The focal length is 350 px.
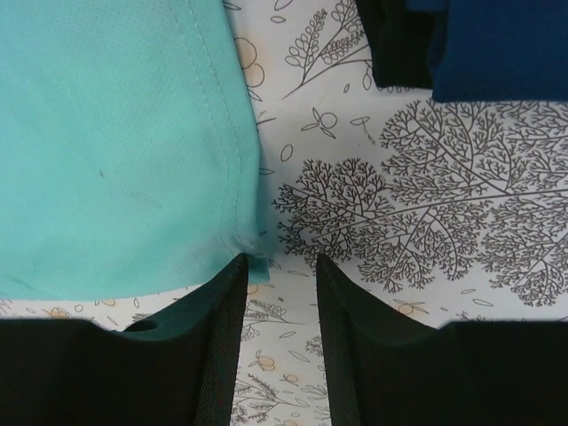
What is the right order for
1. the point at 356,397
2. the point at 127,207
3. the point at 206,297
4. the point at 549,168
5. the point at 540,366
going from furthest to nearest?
the point at 127,207 > the point at 549,168 > the point at 206,297 > the point at 356,397 > the point at 540,366

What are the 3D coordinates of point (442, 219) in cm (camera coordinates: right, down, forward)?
(6.1, 0.1, 13.5)

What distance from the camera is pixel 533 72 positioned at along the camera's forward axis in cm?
7.4

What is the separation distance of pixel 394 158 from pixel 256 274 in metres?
0.08

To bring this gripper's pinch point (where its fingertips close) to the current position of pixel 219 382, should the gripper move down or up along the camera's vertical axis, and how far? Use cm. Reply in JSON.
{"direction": "down", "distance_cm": 2.1}

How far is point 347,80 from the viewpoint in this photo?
114 millimetres

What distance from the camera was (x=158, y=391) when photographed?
0.05 metres

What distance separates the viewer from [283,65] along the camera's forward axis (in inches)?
4.53

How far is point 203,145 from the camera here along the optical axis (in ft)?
0.44

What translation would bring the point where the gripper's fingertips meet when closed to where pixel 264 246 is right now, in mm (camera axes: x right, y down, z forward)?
(-8, -6, 9)

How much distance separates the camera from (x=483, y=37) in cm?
7.3

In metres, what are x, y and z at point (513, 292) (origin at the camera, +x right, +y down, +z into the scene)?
(0.098, 0.032, 0.147)

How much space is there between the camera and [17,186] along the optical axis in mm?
164

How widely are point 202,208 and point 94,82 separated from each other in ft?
0.20

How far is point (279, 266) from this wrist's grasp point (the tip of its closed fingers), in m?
0.01

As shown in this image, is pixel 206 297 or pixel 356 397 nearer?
pixel 356 397

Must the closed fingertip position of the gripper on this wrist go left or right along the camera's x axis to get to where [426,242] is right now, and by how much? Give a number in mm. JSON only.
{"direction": "right", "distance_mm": 59}

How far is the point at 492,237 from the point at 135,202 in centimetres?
15.0

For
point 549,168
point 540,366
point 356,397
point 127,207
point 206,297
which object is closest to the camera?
point 540,366

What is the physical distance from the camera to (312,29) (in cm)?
10.8

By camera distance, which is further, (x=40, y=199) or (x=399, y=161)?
(x=40, y=199)

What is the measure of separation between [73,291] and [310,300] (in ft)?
0.43

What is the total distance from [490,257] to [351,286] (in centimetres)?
7.2

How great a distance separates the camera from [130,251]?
0.564 feet

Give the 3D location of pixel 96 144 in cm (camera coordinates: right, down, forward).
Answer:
(-7.7, -3.0, 14.2)

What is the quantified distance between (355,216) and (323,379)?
0.377 feet
